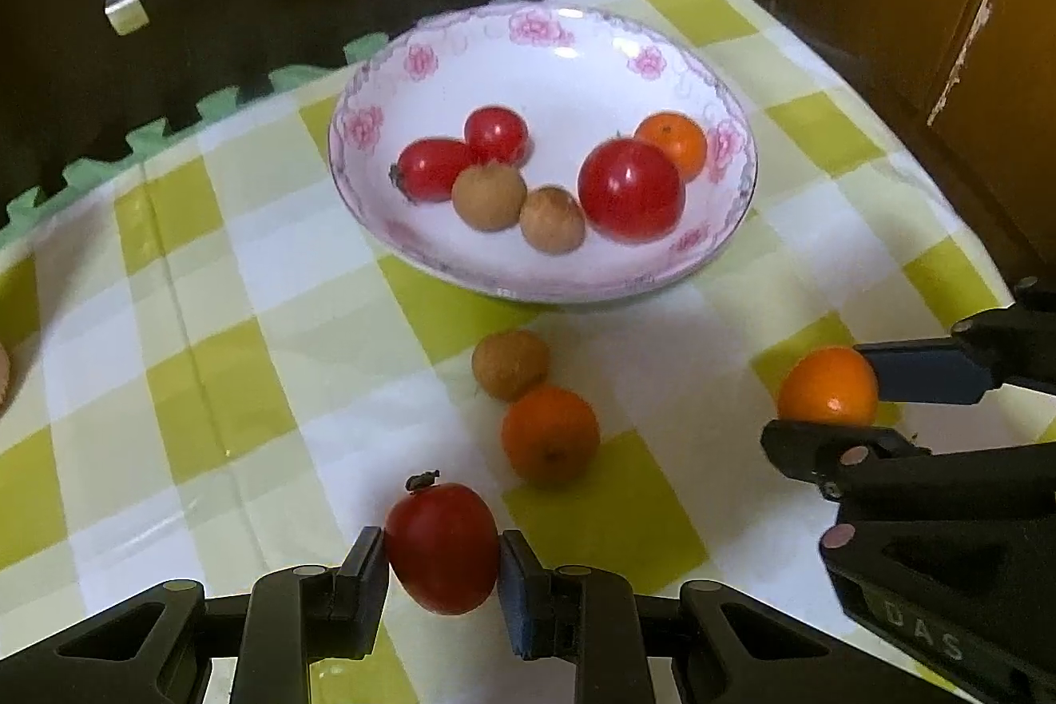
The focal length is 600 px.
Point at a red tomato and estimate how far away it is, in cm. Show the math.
Pixel: (442, 547)
Edges: (415, 600), (471, 490)
Apparent size = sqrt((471 - 415)^2 + (600 - 490)^2) = 123 px
Physical size: about 3.1 cm
Depth = focal length * physical size / apparent size = 600 * 3.1 / 123 = 15.1 cm
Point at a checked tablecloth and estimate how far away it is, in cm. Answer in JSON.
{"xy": [207, 379], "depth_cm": 23.6}
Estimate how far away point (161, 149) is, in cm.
28.8
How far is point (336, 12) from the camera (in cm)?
28.6
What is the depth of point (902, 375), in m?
0.138
